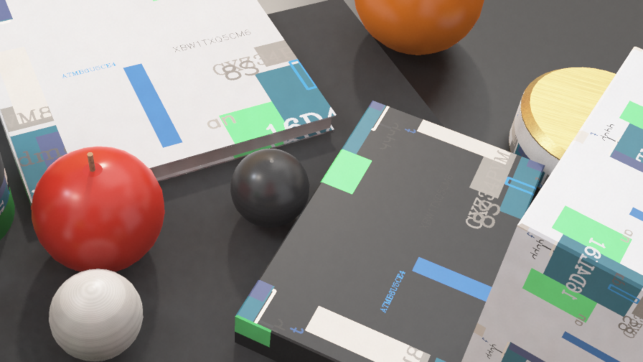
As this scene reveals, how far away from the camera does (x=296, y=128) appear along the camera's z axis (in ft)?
1.576

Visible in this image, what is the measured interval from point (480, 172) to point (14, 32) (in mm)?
282

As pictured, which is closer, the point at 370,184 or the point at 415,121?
the point at 370,184

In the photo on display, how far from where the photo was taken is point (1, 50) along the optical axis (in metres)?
0.496

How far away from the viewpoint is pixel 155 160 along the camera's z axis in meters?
0.450

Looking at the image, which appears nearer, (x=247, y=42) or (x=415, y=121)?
(x=415, y=121)

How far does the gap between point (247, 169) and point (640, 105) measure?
201 mm

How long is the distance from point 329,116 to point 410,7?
0.080 m

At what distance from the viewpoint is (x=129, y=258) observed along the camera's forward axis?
0.393m

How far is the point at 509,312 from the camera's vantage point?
10.32 inches

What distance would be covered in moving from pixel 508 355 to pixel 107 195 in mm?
192

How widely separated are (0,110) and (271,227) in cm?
16.4

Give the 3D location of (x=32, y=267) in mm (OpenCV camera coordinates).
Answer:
(-139, 42, 414)

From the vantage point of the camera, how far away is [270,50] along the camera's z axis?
516 millimetres

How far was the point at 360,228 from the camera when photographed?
16.44 inches

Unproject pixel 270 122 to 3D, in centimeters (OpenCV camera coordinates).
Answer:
(-2.8, -3.2, 47.6)

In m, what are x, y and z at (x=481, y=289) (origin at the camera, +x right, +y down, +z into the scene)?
(0.074, 0.050, 0.399)

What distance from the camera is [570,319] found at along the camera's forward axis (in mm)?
249

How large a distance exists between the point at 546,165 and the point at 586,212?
0.733 feet

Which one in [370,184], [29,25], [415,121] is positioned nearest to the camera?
[370,184]

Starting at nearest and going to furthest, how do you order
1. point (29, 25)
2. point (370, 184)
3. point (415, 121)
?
point (370, 184)
point (415, 121)
point (29, 25)

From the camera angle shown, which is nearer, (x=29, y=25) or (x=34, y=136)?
(x=34, y=136)

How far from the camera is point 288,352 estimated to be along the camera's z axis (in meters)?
0.380
